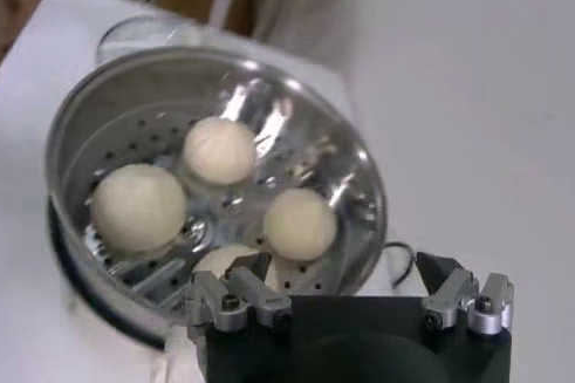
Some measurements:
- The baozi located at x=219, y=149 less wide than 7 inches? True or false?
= True
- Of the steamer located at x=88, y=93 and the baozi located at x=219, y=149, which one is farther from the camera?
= baozi
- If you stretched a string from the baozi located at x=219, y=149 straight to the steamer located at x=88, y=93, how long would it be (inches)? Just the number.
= 4.7
